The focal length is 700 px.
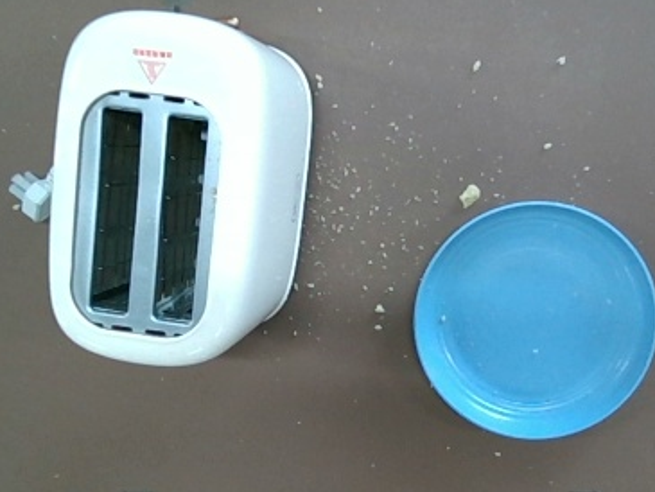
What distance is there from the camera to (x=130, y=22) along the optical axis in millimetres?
431

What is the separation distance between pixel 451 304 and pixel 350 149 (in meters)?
0.154

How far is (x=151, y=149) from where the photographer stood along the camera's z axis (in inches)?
17.35

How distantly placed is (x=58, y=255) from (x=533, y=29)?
38.8 centimetres

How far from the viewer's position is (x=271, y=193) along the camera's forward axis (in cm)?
45.9

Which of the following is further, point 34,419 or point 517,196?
point 34,419

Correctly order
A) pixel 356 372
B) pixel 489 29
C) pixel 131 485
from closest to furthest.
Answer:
pixel 489 29 → pixel 356 372 → pixel 131 485

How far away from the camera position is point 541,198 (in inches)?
22.04

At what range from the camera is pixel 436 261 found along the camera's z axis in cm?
55.6

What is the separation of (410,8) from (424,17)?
0.54 inches

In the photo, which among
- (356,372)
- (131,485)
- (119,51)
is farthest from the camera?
(131,485)

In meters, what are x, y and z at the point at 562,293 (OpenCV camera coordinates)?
(0.196, 0.040, 0.561)

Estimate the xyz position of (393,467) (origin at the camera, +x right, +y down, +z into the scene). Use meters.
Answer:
(0.059, 0.196, 0.611)

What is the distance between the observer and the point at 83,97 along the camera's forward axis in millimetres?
442

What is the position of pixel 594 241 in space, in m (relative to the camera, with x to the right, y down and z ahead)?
(0.217, -0.004, 0.544)

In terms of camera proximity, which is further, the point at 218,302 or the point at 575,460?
the point at 575,460

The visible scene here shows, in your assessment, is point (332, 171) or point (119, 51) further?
point (332, 171)

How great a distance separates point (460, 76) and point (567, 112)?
0.303 ft

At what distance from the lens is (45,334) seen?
0.646 m

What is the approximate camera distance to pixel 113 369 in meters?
0.641

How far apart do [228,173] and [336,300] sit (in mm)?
203

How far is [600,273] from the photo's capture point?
55.0 cm

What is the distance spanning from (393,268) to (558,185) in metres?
0.154
